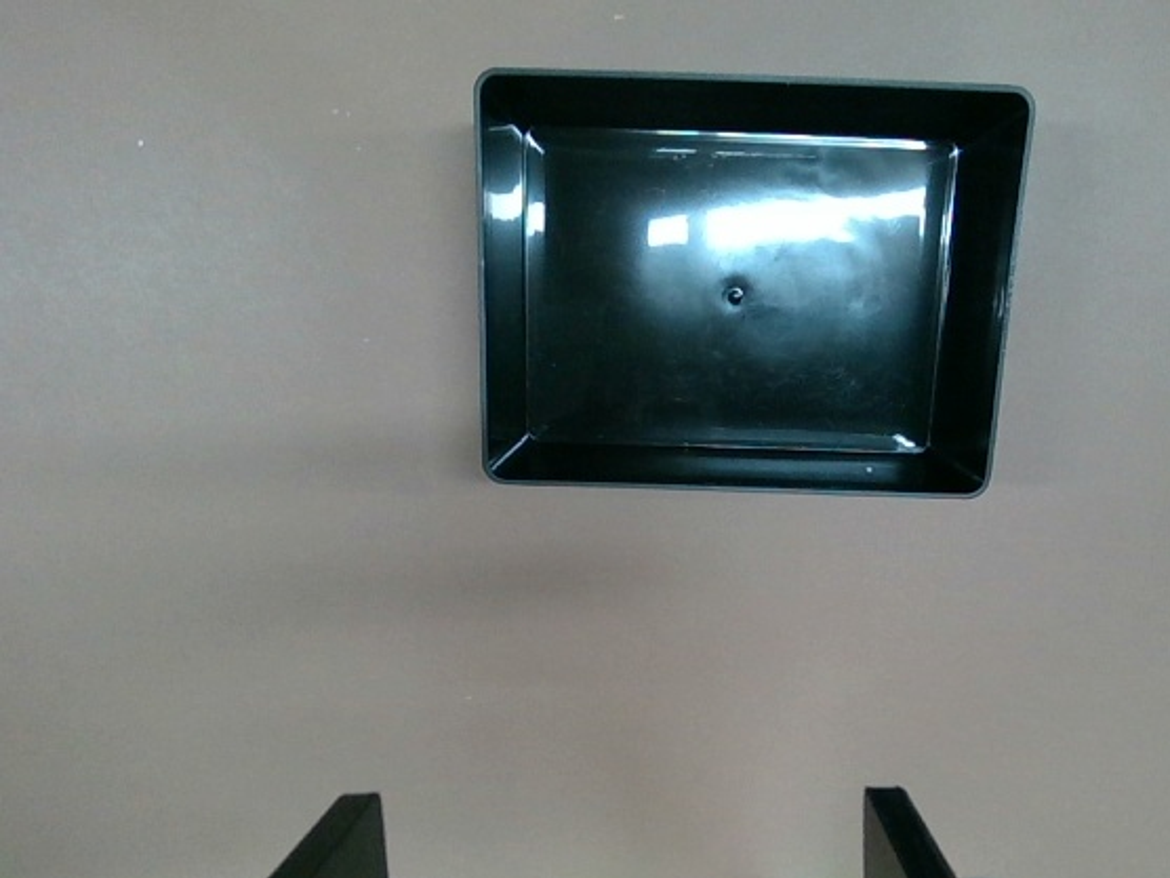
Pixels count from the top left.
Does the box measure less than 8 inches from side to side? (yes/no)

no

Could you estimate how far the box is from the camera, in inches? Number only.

21.4

